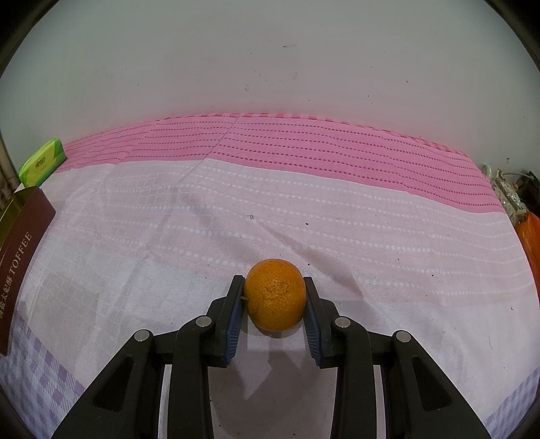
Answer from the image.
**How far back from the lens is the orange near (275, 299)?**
roughly 0.091 meters

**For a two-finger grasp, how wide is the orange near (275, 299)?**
roughly 0.031 meters

